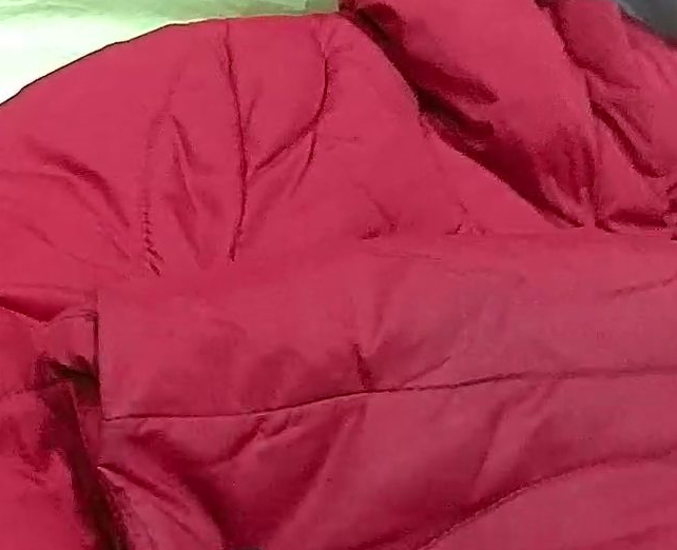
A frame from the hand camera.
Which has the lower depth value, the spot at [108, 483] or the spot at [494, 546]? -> The spot at [108, 483].
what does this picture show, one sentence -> A close-up of a creased red quilted garment, likely a puffer jacket, against a pale background.
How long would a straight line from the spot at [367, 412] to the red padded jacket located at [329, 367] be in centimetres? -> Approximately 1.1 cm.
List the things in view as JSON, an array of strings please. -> ["red padded garment", "pale greenish-white surface", "dark grey patch in top right corner"]
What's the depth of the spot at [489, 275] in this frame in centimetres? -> Approximately 14.8 cm.
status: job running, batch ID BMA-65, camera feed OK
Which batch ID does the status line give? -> The batch ID is BMA-65.
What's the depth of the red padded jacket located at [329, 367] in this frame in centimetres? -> Approximately 11.9 cm.
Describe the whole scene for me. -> A red padded item with stitched seams, probably a jacket, fills nearly the whole frame, with lots of creases and folds. A pale greenish-white surface shows at the top left. There's a small dark grey patch in the top right corner.
